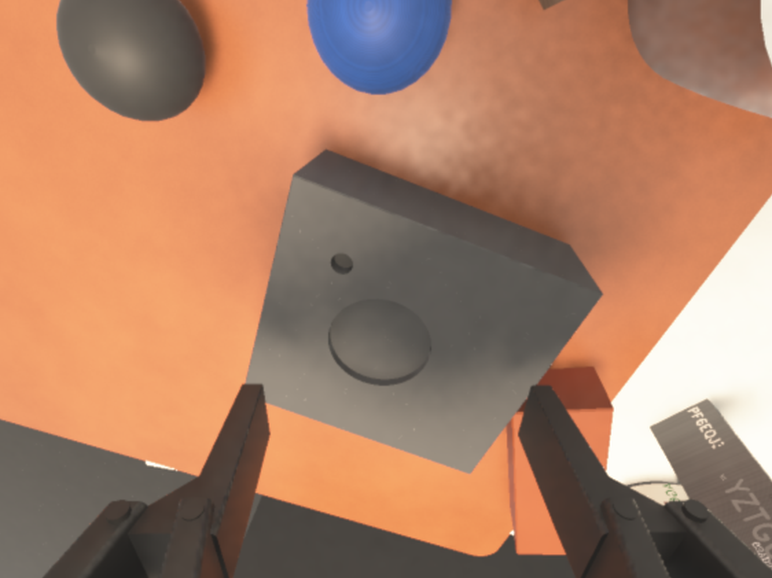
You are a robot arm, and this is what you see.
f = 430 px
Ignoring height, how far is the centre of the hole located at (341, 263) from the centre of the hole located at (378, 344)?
3 centimetres
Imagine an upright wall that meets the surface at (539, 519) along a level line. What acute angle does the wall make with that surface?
90 degrees
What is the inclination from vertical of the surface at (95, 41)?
82 degrees
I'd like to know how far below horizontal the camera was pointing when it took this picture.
62 degrees
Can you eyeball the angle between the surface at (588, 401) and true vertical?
0 degrees
